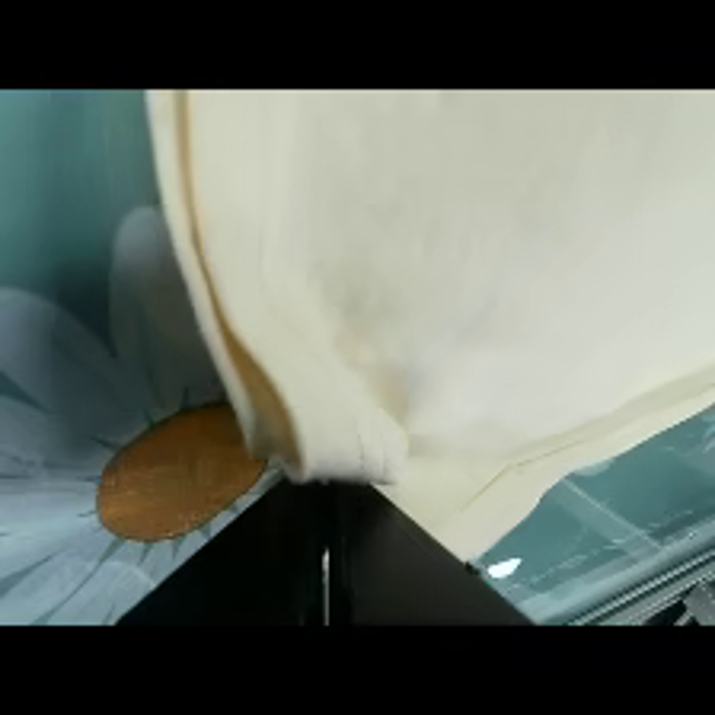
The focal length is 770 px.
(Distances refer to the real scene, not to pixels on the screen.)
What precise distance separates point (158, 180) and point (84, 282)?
18mm

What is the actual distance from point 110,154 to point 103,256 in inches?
0.57

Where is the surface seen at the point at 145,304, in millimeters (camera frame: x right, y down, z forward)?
(-27, -9, 110)

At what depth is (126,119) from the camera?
9.1 centimetres

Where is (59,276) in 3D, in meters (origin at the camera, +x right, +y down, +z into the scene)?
(-0.036, -0.012, 0.101)

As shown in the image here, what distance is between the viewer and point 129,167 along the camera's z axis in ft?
0.313

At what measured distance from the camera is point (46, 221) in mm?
95

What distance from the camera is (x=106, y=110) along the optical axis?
3.54 inches

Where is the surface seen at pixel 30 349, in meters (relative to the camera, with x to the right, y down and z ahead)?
(-0.042, -0.003, 0.106)

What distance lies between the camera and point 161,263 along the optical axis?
0.107 metres

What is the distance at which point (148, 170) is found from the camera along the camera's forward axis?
9.7 cm

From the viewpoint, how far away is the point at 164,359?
0.118 metres

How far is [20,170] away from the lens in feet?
0.294

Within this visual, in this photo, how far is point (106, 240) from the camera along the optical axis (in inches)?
3.97
